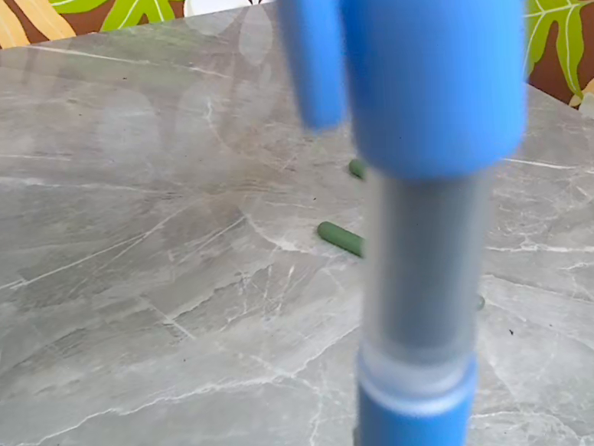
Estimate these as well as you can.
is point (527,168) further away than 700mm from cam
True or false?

False

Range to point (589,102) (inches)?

26in

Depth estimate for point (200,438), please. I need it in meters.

0.30m

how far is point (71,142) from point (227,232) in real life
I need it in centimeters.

16cm

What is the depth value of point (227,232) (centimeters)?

41cm

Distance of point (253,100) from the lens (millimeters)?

552mm

